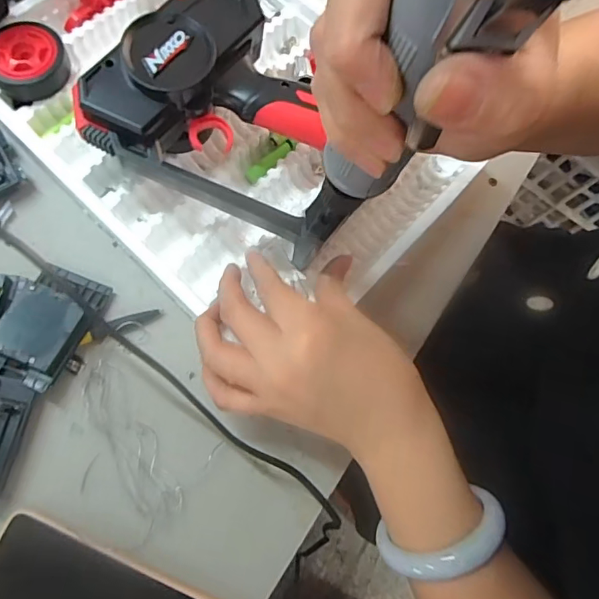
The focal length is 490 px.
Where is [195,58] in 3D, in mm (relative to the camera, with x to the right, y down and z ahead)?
(-66, -150, 294)

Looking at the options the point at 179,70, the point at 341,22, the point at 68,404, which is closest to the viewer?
the point at 341,22

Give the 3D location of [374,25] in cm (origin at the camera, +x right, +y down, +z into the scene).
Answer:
(2.0, -7.7, 13.6)

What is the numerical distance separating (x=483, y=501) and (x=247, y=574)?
0.147m

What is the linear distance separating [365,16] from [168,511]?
29.5cm

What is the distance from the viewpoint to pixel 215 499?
0.320 m

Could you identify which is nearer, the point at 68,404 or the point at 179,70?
the point at 179,70

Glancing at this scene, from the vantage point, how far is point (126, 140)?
299 mm

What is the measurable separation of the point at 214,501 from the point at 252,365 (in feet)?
0.370

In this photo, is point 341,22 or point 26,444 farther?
point 26,444

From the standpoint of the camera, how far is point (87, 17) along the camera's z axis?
0.374 metres

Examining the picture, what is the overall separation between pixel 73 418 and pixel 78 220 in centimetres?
14.5

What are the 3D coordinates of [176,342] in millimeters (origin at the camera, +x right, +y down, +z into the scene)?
(-89, 30, 346)

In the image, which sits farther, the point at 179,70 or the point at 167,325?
the point at 167,325

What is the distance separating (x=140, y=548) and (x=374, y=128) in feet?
0.920

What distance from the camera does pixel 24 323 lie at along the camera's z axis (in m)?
0.315

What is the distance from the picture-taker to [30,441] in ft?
1.010

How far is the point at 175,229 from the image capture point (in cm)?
35.4

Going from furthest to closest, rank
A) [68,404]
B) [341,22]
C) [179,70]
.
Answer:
[68,404] → [179,70] → [341,22]

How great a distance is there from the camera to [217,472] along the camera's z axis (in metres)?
0.324

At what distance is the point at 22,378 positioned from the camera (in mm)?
304

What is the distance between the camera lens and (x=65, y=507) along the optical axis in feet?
0.988

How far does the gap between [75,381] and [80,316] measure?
0.044 meters
